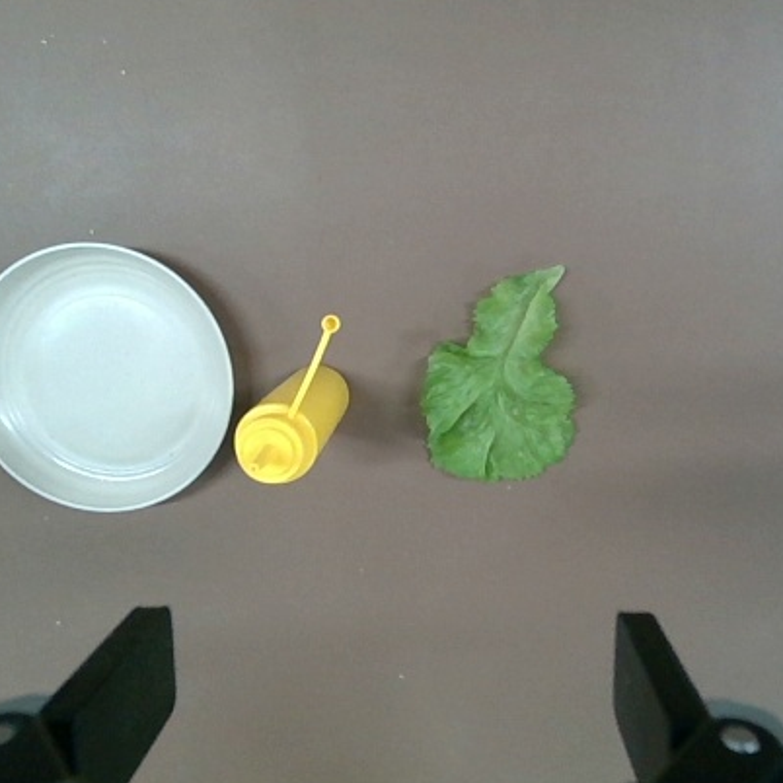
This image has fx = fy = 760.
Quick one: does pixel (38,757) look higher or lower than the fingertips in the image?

Pixel (38,757) is lower in the image.

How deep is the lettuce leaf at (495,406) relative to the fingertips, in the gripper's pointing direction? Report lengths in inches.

The lettuce leaf at (495,406) lies ahead of the gripper tips, along the gripper axis, by 15.3 inches.

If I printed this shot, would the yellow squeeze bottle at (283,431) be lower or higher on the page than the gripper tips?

The yellow squeeze bottle at (283,431) is higher in the shot.

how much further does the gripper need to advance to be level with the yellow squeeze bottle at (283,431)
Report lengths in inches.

Moving straight along its axis, the tool tip reaches the level of the yellow squeeze bottle at (283,431) after 9.9 inches.

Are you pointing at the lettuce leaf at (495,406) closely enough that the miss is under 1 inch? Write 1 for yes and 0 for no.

0

